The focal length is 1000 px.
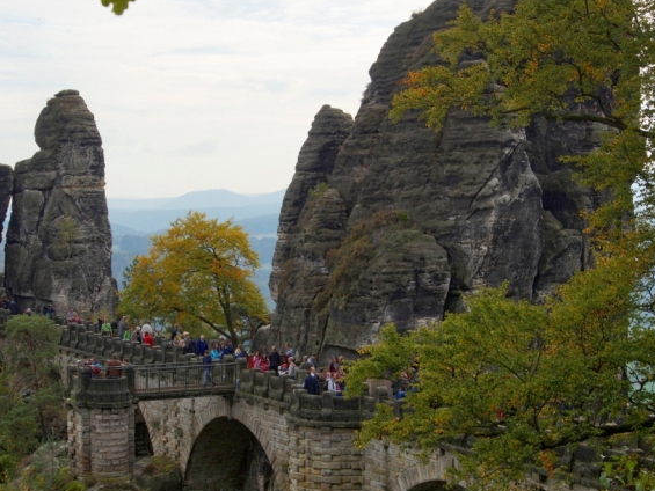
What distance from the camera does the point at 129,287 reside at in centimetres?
5013

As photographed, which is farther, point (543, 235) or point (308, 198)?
point (308, 198)

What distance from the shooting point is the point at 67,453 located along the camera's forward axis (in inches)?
1246

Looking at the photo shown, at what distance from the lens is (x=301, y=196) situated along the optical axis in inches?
1847

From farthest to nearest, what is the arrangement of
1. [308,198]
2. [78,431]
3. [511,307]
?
[308,198]
[78,431]
[511,307]

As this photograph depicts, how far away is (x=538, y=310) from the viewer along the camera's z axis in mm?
15372

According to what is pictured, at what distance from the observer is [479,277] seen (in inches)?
1330

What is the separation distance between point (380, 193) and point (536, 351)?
864 inches

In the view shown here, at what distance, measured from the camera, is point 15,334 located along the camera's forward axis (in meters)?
41.3

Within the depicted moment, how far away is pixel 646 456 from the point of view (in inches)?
623

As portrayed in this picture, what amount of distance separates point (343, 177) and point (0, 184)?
21608mm

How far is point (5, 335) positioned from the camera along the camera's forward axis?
152 feet

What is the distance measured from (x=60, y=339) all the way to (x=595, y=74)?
31.1 meters

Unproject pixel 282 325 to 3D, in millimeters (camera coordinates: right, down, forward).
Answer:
(-1759, 3133, 38796)

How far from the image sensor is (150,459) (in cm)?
3305

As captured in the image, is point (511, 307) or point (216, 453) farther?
point (216, 453)

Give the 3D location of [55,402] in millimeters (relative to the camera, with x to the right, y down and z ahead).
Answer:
(-10652, 6145, 38555)

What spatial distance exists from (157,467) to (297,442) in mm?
8298

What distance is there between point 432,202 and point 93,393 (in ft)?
43.8

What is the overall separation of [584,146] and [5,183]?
30932mm

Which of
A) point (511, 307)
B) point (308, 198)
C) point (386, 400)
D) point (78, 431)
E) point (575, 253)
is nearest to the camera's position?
point (511, 307)

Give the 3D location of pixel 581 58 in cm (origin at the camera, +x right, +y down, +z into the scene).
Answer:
(379, -280, 1522)

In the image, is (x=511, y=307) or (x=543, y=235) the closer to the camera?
(x=511, y=307)
